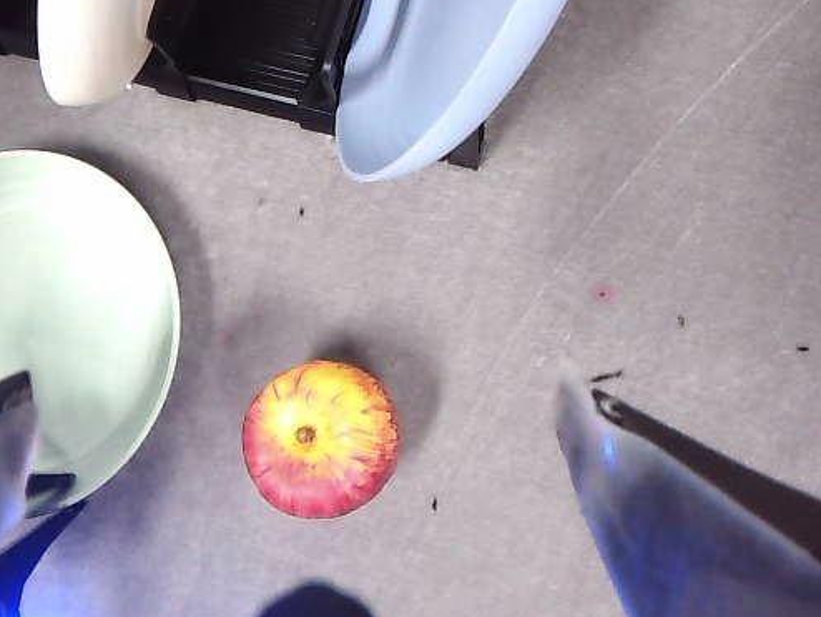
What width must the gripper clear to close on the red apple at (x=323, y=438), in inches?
Approximately 2.7 inches
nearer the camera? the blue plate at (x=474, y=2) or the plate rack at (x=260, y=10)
The blue plate
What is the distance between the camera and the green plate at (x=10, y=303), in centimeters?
Approximately 43.3 centimeters
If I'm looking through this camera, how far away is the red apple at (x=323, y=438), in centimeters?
Approximately 32.8 centimeters
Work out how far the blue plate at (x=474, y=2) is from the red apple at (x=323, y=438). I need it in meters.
Approximately 0.199 meters
